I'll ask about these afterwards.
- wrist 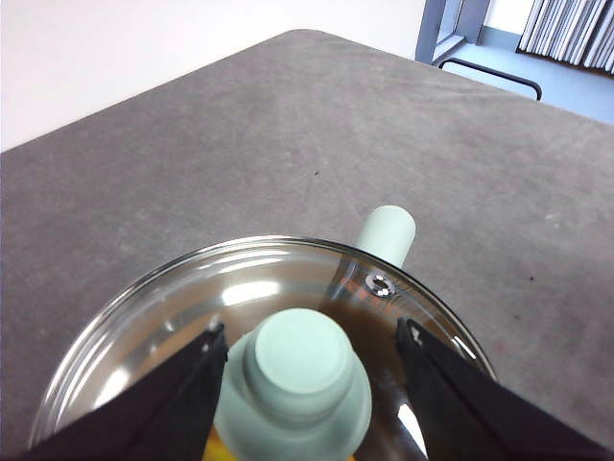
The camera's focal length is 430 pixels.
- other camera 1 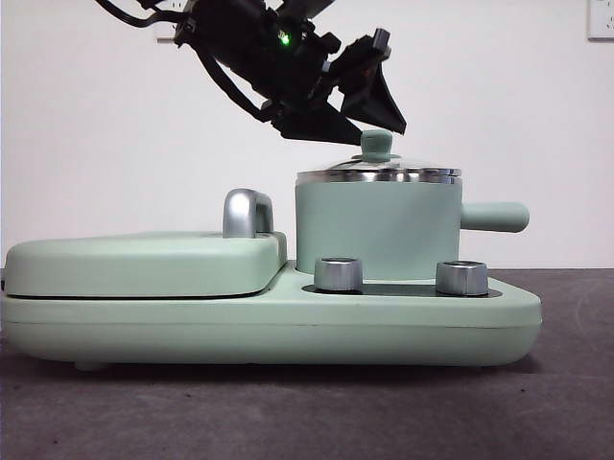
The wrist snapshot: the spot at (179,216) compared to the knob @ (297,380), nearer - The knob @ (297,380).
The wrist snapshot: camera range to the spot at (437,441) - 0.095 metres.
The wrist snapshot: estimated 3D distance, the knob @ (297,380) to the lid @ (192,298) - 0.083 metres.
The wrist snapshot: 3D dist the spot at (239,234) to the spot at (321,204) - 0.095 metres.
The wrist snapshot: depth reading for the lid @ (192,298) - 0.183 metres.
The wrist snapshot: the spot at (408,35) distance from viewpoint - 1.251 metres.
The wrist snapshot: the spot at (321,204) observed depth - 0.459 metres.
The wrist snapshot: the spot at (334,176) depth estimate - 0.495 metres.
